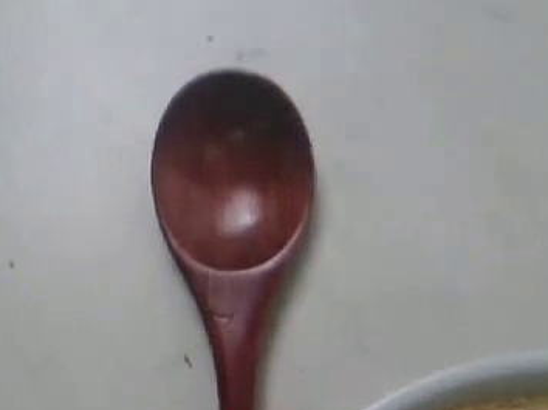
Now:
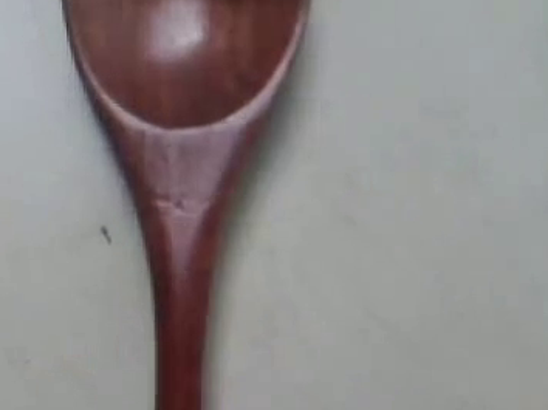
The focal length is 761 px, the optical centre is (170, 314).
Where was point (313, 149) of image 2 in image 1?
[344, 303]
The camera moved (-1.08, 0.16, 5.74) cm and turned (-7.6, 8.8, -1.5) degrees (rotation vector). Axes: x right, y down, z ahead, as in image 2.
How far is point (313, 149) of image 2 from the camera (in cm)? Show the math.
Match in image 1: (344, 303)
Lens distortion: small
Corrected for the turn = (344, 303) rotated by (7.6, -8.8, 1.5) degrees = (227, 205)
Disparity in x = 227 - 313 = -86 px
Pixels from centre = 227 - 170 = 57 px
Depth = (focal length · move right - pixels from centre · move ahead) / disparity = (761 · (-1.08) - 57 · 5.74) / (-86) = (-821.88 - 327.18) / (-86) = -1149.06 / (-86) = 13.4 cm
